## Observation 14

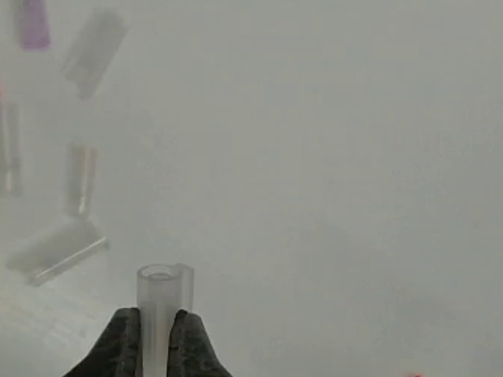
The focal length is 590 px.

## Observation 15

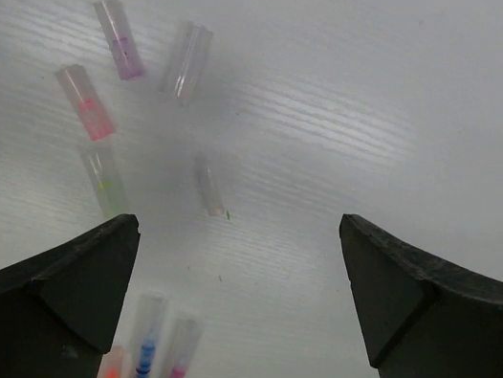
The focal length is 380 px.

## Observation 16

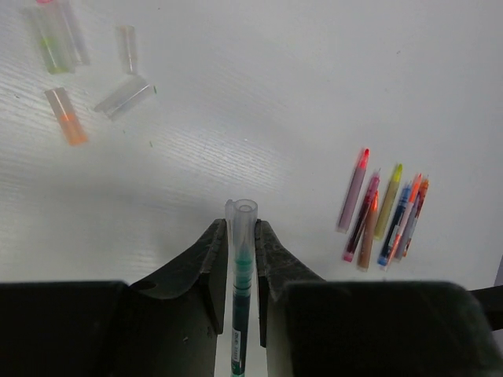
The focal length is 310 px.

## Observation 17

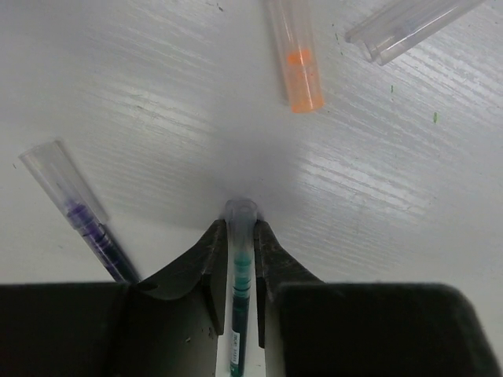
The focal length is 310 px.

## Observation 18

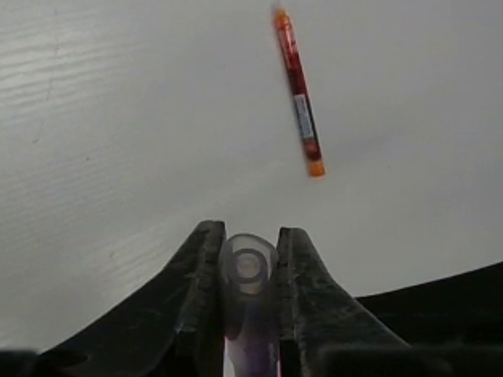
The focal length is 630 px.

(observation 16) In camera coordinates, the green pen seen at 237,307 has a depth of 172 mm.
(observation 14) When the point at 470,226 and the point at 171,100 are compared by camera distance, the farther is the point at 470,226.
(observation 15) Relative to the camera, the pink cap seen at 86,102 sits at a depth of 197 mm.
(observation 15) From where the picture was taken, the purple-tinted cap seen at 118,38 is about 192 mm away.
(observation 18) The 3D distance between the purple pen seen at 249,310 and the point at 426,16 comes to 461 mm.
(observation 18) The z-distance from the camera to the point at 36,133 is 306 mm.
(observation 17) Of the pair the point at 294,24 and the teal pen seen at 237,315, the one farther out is the teal pen seen at 237,315.
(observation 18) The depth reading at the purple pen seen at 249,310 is 129 mm.
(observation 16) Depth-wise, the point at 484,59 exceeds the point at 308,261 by 118 mm.
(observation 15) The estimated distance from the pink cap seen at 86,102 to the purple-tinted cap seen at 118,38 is 38 mm.
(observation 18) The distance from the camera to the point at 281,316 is 90 mm.
